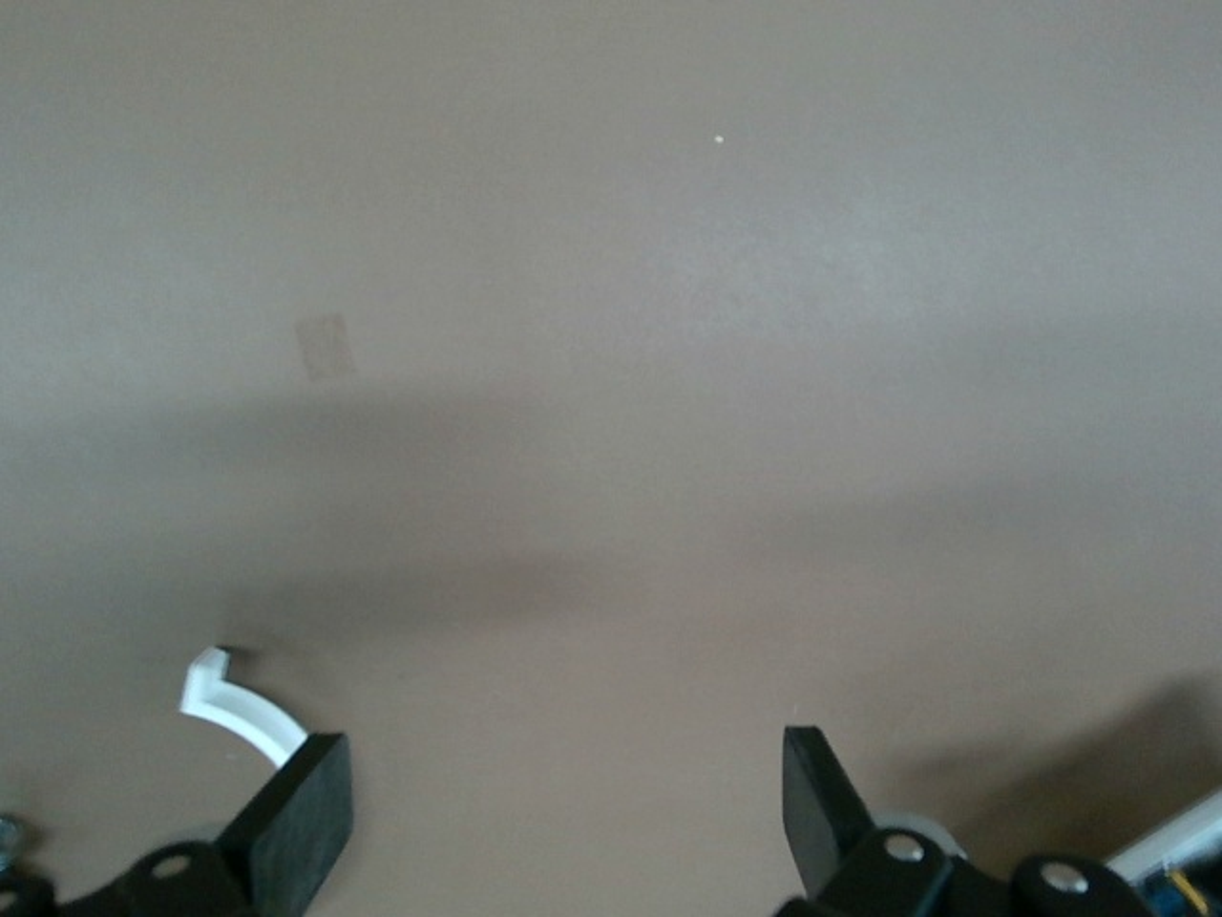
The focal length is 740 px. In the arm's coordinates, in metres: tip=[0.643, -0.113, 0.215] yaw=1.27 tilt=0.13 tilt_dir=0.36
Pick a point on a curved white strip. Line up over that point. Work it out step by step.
Curved white strip: at (218, 702)
Going straight down, the gripper lands at: (562, 506)
Gap right in the image ≈ -0.177 m
Gap up in the image ≈ -0.091 m
Image right, in the arm's axes = (cos(yaw), sin(yaw)) = (cos(1.27), sin(1.27)) = (0.296, 0.955)
Image up, in the arm's axes = (-sin(yaw), cos(yaw)) = (-0.955, 0.296)
Move = gap right × image right + gap up × image up = -0.177 × (0.296, 0.955) + (-0.091) × (-0.955, 0.296) = (0.035, -0.196) m
Goal = tip + move = (0.643, -0.113) + (0.035, -0.196) = (0.678, -0.309) m
Distance to move = √(0.035² + (-0.196)²) = 0.199 m
Lined up before the move (within 0.02 m)? 0.199 ≥ 0.02, so no
